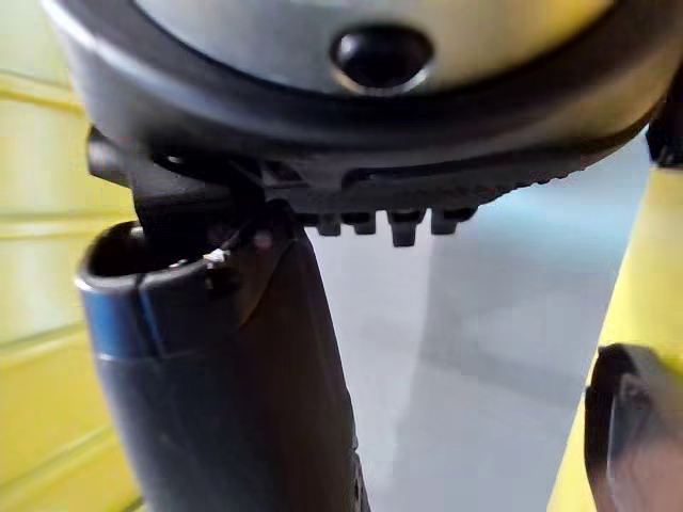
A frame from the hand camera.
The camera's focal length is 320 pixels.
- measured depth of the spot at pixel x=335, y=188: 7.4 centimeters.
- depth of the spot at pixel x=199, y=64: 5.4 centimeters.
- the spot at pixel x=380, y=149 distance from viewpoint: 6.1 centimeters.
- the spot at pixel x=116, y=338 camera distance: 6.0 centimeters.
- the spot at pixel x=619, y=429 camera depth: 10.1 centimeters.
- estimated 3D distance, the spot at pixel x=132, y=274 to the spot at pixel x=199, y=64: 4.2 centimeters.
- camera range to the spot at pixel x=312, y=155: 6.2 centimeters.
